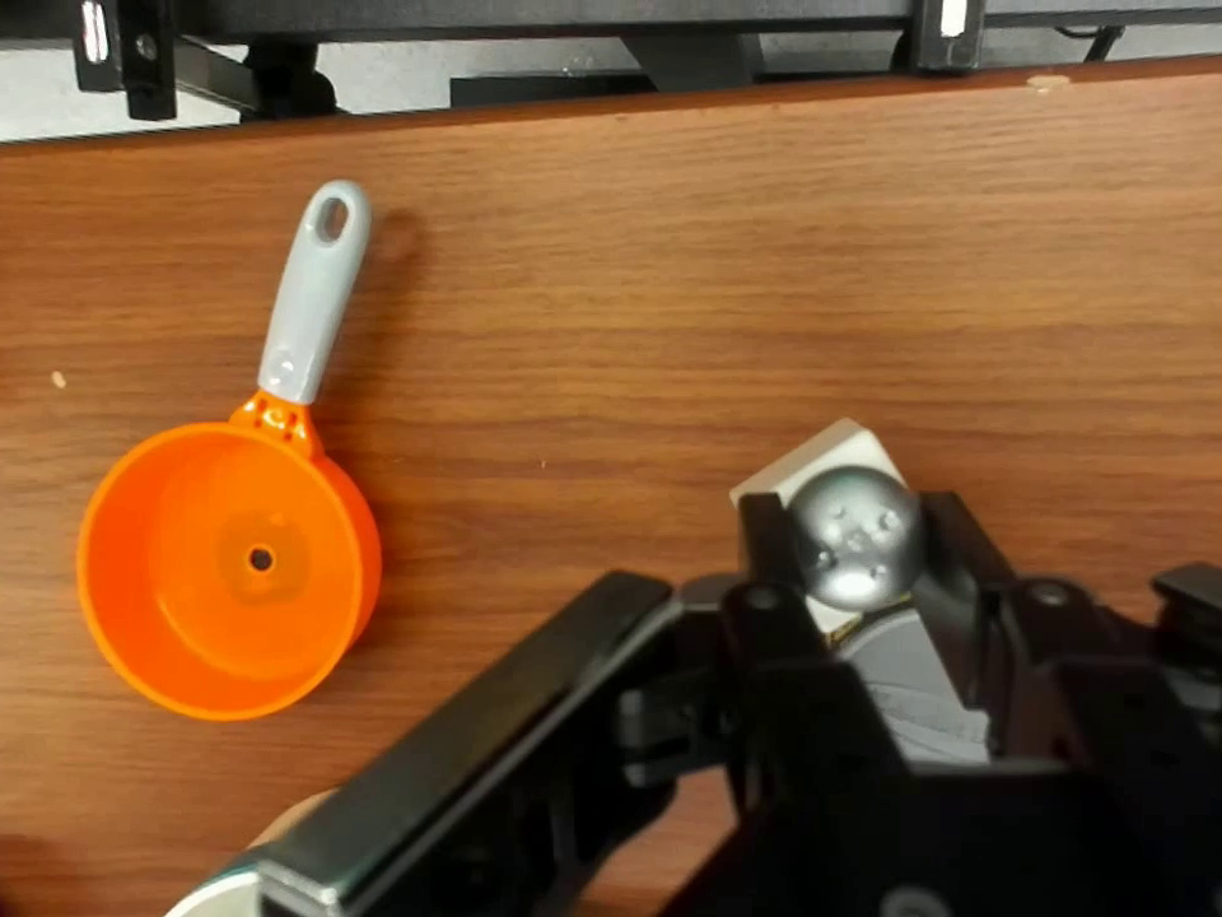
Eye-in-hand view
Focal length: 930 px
the handle @ [325, 252] width across: 2 centimetres
the handle @ [325, 252] tip-to-tip length: 6 centimetres
the handle @ [325, 252] z-depth: 26 centimetres
